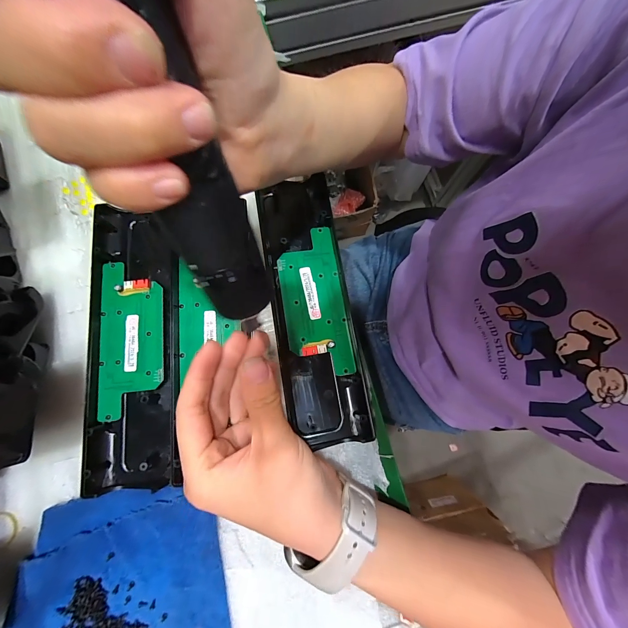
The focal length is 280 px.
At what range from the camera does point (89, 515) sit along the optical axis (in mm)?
227

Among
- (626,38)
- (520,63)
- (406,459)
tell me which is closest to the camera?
(626,38)

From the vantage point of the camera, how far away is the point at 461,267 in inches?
10.67

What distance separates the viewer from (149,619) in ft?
0.70

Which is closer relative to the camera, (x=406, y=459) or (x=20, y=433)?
(x=20, y=433)

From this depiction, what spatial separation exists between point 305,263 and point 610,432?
0.25 m

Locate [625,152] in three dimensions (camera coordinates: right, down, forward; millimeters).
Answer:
(171, -89, 155)

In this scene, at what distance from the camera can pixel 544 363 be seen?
220mm

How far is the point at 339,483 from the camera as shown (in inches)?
7.16

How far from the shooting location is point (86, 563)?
8.58 inches

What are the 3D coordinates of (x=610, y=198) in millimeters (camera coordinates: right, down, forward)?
(170, -66, 161)

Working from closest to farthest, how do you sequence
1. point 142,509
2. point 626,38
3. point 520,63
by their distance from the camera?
point 626,38, point 520,63, point 142,509

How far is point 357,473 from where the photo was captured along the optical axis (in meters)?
0.24

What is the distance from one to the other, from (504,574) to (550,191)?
27.0cm

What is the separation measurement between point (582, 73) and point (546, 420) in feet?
0.74

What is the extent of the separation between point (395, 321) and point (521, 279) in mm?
183

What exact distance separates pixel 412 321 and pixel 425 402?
0.13 metres

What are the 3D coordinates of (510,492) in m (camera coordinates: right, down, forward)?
(0.639, 0.581, 0.915)

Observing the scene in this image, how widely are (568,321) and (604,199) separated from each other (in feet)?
0.27

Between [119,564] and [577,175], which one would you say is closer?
[577,175]

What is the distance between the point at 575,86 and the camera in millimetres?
169

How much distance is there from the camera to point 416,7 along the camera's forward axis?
0.39 m

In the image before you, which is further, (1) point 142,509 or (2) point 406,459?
(2) point 406,459
